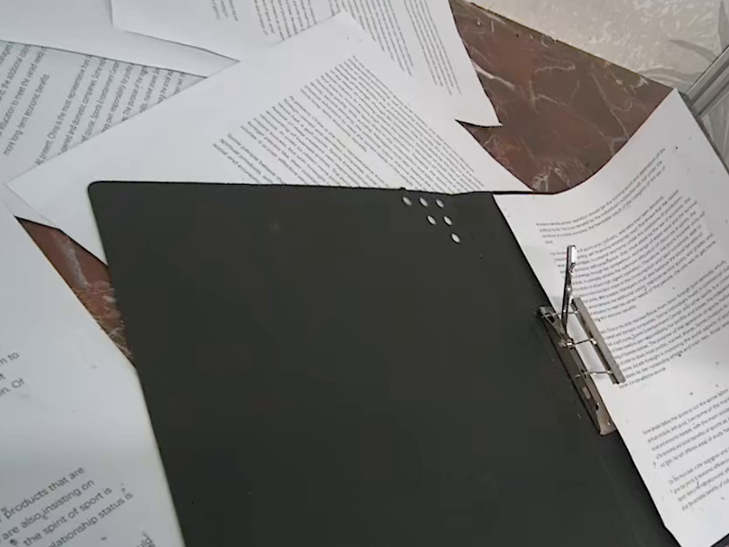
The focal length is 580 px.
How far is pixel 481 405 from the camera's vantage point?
35.3 cm

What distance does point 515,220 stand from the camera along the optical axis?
47.1cm

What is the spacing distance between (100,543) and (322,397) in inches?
4.48

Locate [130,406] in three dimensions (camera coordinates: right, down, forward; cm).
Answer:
(-10.0, 5.7, 28.4)

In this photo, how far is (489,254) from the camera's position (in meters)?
0.434

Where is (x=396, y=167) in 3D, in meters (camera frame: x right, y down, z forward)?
(0.029, -0.071, 0.450)

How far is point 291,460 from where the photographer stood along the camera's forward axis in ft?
0.957

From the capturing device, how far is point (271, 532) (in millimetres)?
269

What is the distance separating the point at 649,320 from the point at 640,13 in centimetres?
48.4

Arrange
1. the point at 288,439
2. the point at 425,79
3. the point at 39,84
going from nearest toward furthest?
1. the point at 288,439
2. the point at 39,84
3. the point at 425,79

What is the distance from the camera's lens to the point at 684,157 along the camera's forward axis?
1.412ft

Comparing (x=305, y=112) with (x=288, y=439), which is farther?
(x=305, y=112)

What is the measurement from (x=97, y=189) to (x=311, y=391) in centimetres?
14.3

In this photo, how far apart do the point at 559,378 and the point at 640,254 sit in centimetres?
13.1

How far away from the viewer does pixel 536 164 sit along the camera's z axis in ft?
1.751

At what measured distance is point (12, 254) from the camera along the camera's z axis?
1.004 feet

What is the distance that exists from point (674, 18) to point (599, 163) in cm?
31.0

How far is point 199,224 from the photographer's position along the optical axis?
35.3 centimetres

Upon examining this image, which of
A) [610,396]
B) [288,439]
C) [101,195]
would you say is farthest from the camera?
[610,396]

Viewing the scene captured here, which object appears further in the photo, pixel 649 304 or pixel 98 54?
pixel 649 304

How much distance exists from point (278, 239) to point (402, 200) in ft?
0.339

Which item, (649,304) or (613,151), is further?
(613,151)

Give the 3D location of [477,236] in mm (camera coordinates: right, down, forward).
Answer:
(88, -25, 440)
